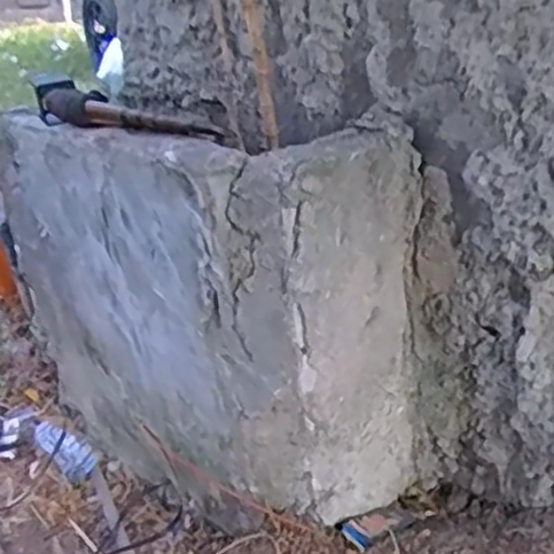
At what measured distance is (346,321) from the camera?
1.014 m

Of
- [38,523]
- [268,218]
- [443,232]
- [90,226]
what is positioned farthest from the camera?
[38,523]

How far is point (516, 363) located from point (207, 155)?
459 millimetres

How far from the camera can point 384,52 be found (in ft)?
3.326

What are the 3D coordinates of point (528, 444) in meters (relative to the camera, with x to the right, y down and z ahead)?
(0.335, 0.223, 1.030)

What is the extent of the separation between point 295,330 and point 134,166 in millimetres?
299

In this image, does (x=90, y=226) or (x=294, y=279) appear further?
(x=90, y=226)

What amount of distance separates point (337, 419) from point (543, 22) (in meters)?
0.527

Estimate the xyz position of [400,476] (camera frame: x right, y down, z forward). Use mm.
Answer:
(190, 305, 1181)

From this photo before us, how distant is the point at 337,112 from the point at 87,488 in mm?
763

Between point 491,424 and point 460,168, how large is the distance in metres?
0.356

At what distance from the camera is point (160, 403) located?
1.227 m

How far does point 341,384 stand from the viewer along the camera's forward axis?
1035mm

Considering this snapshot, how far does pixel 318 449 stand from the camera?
1032 millimetres

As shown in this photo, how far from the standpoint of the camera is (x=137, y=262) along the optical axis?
3.579 ft

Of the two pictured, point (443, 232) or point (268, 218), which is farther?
point (443, 232)

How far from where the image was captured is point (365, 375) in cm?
106.4

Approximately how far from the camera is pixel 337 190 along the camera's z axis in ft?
3.104

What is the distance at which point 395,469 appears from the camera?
116.6 centimetres

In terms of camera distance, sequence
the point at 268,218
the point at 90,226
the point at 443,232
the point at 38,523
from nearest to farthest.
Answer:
1. the point at 268,218
2. the point at 443,232
3. the point at 90,226
4. the point at 38,523

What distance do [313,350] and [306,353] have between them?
11 mm

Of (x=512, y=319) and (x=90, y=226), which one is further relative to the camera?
(x=90, y=226)

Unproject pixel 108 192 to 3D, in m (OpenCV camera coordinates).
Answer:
(-0.227, -0.112, 1.091)
